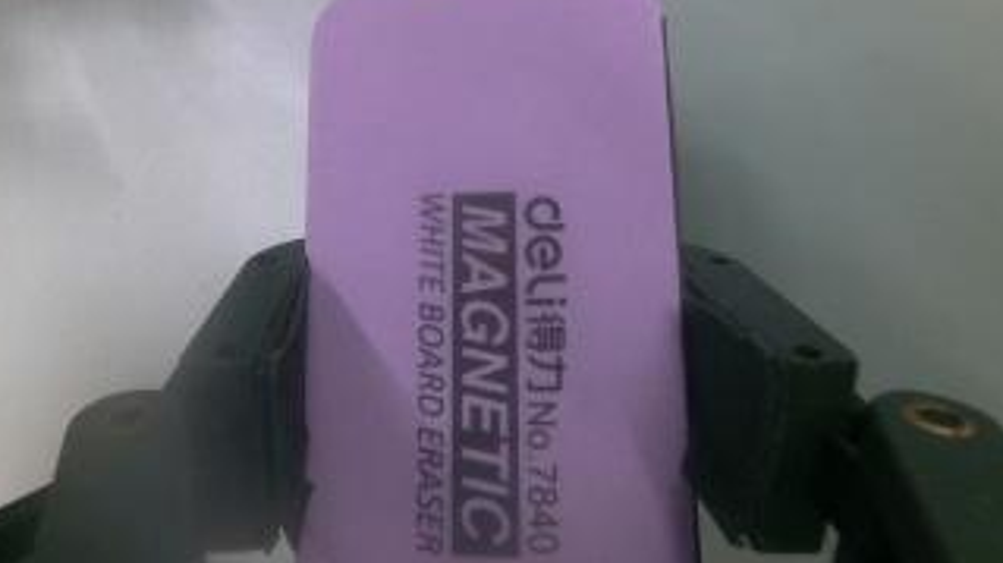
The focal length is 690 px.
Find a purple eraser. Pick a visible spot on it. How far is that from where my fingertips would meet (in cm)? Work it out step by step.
Where the fingertips would meet: at (477, 287), depth ≈ 11.2 cm
Purple eraser: at (501, 507), depth ≈ 7.4 cm
Forward = object depth − fingertip depth = 7.4 − 11.2 = -3.8 cm
Right of the fingertips ≈ 0.0 cm
Down from the fingertips ≈ 2.2 cm
Straight-line distance = √(forward² + right² + down²) = √((-3.8)² + 0.0² + 2.2²) = 4.4 cm
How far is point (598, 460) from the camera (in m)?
0.07
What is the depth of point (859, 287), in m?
0.10
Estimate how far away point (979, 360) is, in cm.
9.2
